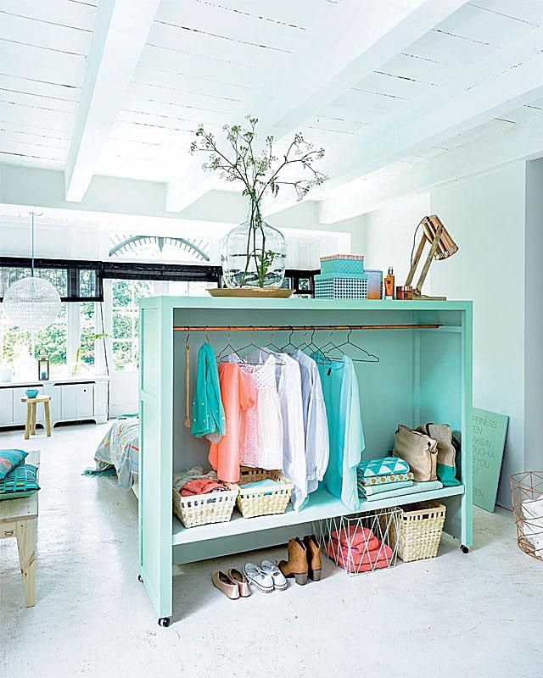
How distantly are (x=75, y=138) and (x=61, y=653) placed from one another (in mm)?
2912

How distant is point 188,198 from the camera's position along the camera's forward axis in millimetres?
4555

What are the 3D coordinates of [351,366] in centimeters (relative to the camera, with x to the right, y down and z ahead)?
(42, 14, 292)

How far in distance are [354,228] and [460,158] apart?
2.30m

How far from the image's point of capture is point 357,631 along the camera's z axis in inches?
95.8

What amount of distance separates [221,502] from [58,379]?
4685 millimetres

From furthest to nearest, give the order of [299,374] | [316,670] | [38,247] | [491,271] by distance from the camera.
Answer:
[38,247]
[491,271]
[299,374]
[316,670]

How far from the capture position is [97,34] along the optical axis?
7.55 feet

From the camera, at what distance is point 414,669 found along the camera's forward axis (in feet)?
7.11

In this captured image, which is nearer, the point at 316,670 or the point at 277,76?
the point at 316,670

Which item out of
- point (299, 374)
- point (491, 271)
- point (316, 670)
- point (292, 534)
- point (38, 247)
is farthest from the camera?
point (38, 247)

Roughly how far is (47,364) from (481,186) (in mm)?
5175

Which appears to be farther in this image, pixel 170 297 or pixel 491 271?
pixel 491 271

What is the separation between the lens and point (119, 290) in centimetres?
734

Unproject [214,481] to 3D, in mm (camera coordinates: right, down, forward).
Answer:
(-282, 704, 2756)

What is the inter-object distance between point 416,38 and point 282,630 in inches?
96.6

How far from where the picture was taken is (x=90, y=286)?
7.03 meters

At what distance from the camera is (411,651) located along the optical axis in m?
2.29

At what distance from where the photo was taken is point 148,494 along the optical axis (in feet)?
8.98

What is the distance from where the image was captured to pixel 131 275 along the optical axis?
7.18 m

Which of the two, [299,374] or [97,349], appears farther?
[97,349]

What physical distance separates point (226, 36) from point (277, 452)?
1944 millimetres

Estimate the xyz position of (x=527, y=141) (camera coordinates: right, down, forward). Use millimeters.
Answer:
(1650, -1272, 3611)
